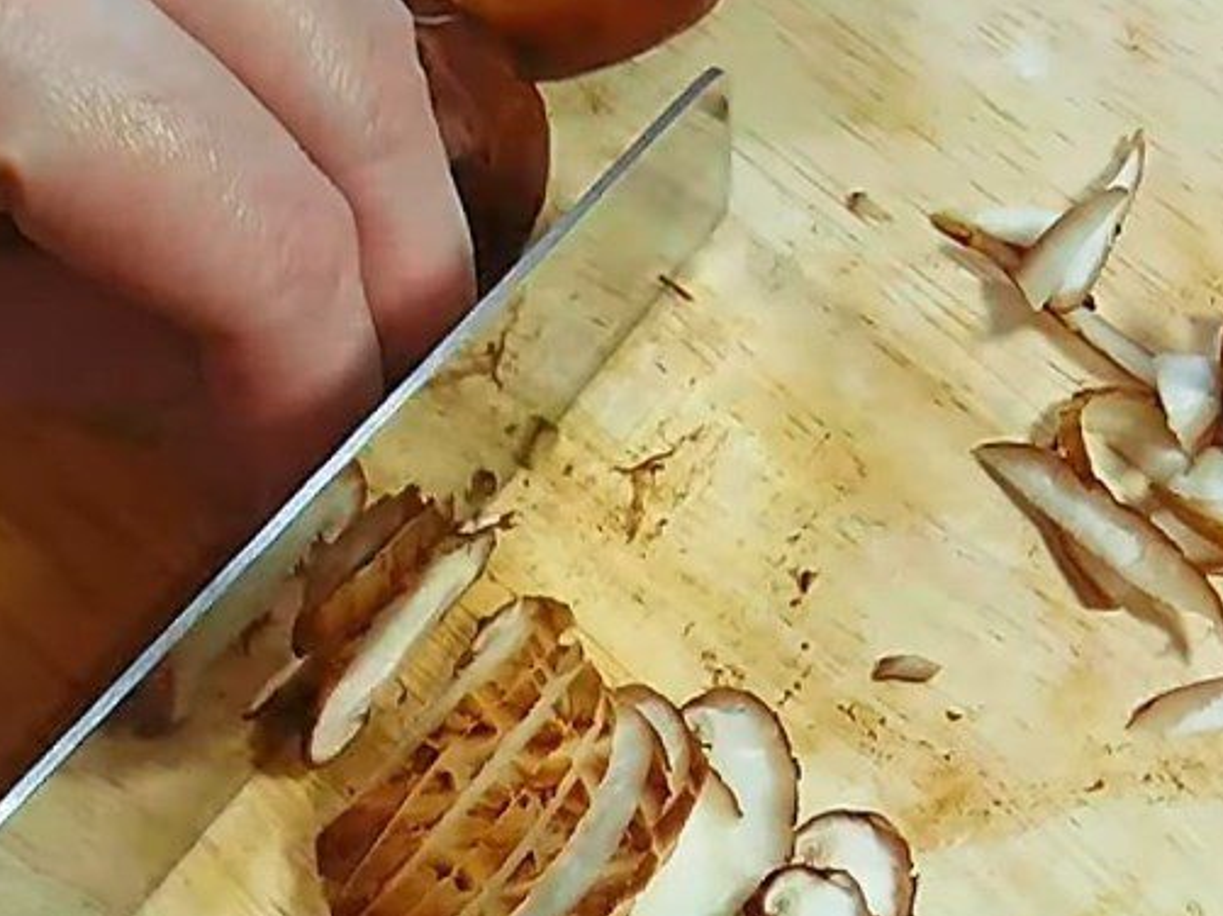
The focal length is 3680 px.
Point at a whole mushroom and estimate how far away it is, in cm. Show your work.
Location: (488, 135)
Opposite edges: (454, 13), (517, 254)
Apparent size = √((517 - 454)² + (254 - 13)²) = 249 px
Physical size ≈ 3.2 cm
Depth = focal length · physical size / apparent size = 3680 · 3.2 / 249 = 47.3 cm
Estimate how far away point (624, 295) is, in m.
0.484
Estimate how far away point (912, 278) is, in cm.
49.3
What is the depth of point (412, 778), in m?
0.450
